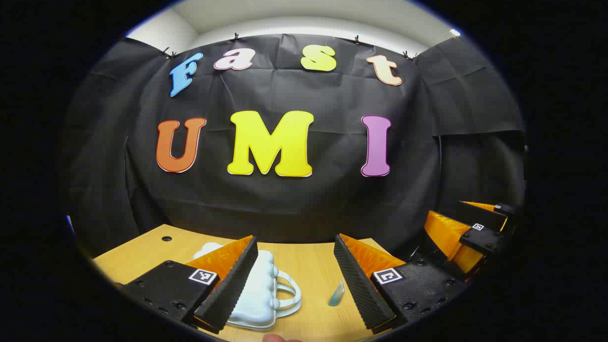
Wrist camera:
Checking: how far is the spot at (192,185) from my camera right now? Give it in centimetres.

approximately 52.9 centimetres

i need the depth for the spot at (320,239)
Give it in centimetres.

approximately 58.5 centimetres

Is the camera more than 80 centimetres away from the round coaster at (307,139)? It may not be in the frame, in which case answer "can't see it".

can't see it

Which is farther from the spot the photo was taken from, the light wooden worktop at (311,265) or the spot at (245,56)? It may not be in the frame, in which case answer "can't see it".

the spot at (245,56)

